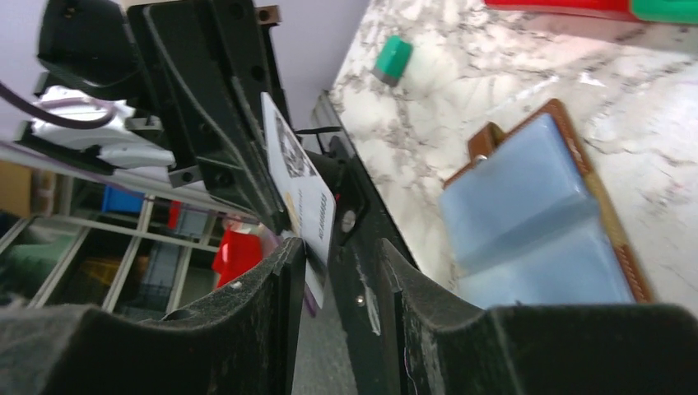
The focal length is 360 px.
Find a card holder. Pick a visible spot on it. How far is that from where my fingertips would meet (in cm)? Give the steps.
Where the fingertips would meet: at (338, 245), depth ≈ 14.9 cm
Card holder: at (532, 221), depth ≈ 19.9 cm
Forward = object depth − fingertip depth = 19.9 − 14.9 = 5.0 cm
Right of the fingertips ≈ 10.6 cm
Down from the fingertips ≈ -0.6 cm
Straight-line distance = √(forward² + right² + down²) = √(5.0² + 10.6² + (-0.6)²) = 11.7 cm
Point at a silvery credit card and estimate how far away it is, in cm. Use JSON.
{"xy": [304, 189], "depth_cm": 12.2}
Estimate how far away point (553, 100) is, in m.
0.216
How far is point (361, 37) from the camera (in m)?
0.584
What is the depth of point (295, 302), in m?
0.117
